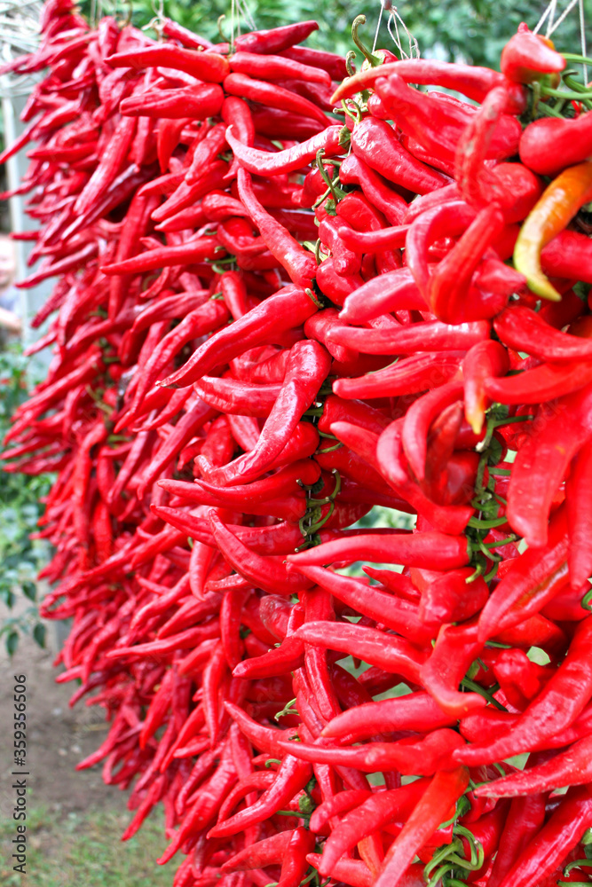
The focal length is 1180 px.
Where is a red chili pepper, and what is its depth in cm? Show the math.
Pixel: (435, 76)
Opposite edges: (346, 80), (522, 90)
Size in the image = √((522 − 346)² + (90 − 80)²) = 176 px
Physical size ≈ 11.5 cm
Depth = focal length × physical size ÷ size in the image = 1180 × 11.5 ÷ 176 = 77.1 cm
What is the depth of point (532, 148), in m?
0.73
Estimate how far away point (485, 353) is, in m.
0.75
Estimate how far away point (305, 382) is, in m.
0.90
